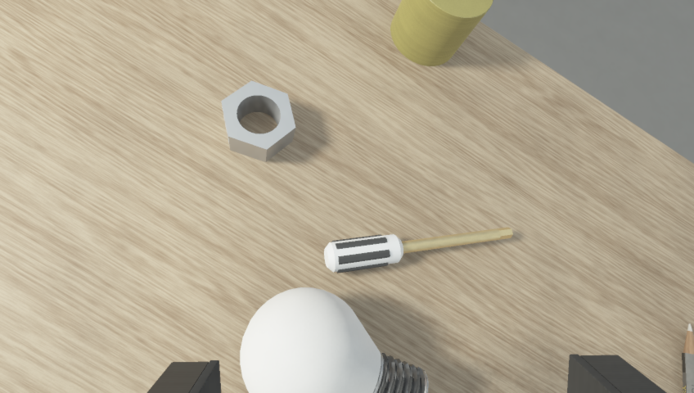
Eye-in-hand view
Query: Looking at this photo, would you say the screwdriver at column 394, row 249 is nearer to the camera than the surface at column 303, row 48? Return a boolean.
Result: True
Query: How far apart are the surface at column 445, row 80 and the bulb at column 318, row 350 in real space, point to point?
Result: 21.4 cm.
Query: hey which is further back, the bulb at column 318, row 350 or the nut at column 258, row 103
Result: The nut.
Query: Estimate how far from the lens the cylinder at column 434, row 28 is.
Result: 24.9 cm.
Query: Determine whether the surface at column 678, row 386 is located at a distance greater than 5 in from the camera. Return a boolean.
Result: True
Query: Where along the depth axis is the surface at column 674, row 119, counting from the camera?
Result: 128.0 cm.
